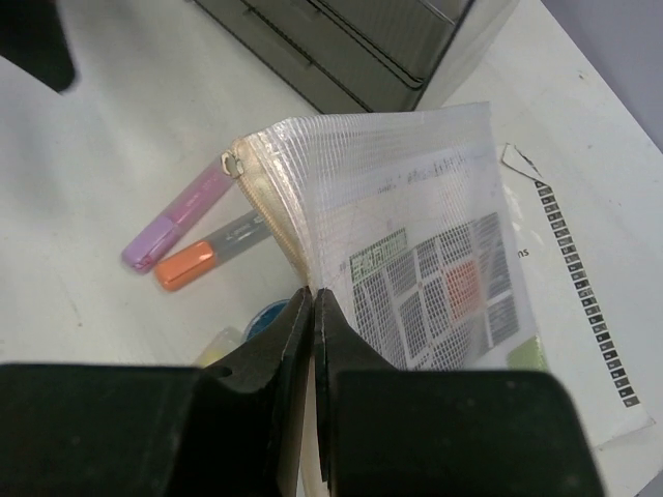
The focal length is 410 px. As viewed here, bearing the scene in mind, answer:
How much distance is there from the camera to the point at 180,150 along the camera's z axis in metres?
0.34

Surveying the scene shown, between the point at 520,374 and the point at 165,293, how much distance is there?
0.31 m

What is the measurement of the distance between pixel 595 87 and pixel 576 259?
0.644ft

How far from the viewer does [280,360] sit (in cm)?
8.3

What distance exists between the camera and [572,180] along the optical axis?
386 mm

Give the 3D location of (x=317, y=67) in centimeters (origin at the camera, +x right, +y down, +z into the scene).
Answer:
(-1.1, -14.7, 31.8)

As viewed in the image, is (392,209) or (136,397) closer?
(136,397)

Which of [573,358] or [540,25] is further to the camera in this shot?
[540,25]

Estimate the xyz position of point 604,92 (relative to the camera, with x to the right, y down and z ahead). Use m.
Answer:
(0.285, -0.170, 0.420)

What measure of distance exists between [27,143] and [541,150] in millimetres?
456

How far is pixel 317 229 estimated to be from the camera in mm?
150

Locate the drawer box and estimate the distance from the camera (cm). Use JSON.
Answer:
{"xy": [363, 41], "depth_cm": 26.4}

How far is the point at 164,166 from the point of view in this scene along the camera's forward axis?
338 mm

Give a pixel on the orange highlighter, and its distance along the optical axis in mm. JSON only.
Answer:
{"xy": [203, 254], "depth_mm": 307}

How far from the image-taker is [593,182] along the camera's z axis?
1.274 ft

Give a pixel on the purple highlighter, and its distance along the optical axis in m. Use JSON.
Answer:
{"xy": [176, 222], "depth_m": 0.313}

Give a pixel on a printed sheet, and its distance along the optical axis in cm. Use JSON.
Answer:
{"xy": [580, 259], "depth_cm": 36.4}

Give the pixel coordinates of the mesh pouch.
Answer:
(414, 237)

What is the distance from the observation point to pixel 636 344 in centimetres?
35.1

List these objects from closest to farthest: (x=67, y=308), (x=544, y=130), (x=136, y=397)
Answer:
1. (x=136, y=397)
2. (x=67, y=308)
3. (x=544, y=130)

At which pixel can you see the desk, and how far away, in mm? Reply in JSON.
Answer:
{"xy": [104, 135], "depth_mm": 338}

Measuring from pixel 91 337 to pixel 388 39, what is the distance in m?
0.29

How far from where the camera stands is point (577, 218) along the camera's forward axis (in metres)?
0.38
